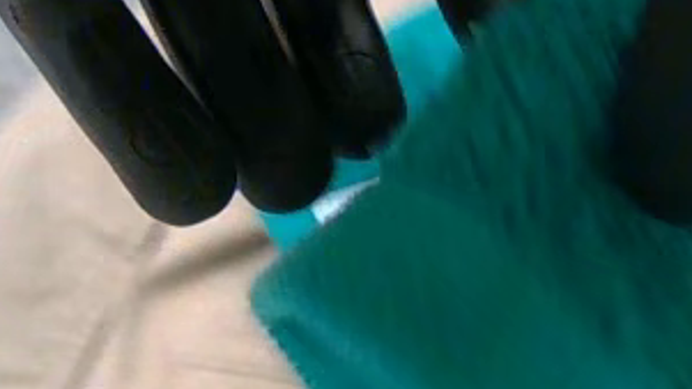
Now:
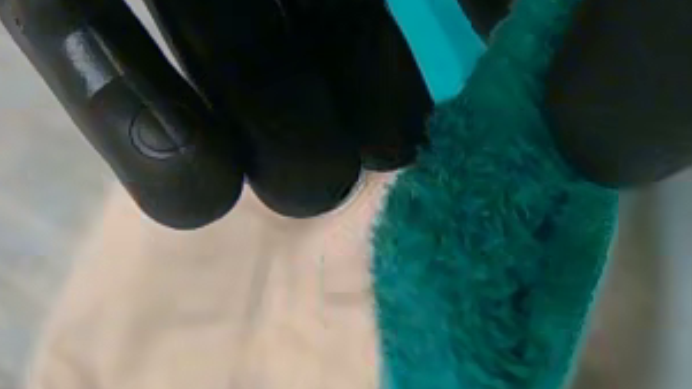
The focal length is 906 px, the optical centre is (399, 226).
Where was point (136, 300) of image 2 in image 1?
out of view
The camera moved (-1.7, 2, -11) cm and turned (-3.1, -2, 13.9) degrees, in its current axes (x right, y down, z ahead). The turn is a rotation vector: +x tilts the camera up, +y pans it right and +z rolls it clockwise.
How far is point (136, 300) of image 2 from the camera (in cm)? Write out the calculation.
In image 1: out of view, so can't triangulate
Estimated depth ≈ 41.4 cm
